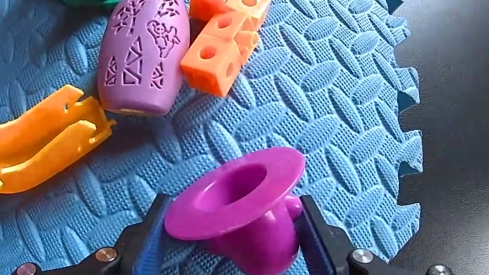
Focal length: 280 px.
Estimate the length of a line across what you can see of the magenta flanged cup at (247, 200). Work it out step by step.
Physical span ≈ 4.8 cm
Edge pixels: (220, 255), (275, 147)
Span in the image = √((275 - 220)² + (255 - 147)²) = 121 px
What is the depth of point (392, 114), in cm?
15.3
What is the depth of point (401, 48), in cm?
17.0
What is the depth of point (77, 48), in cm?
14.2
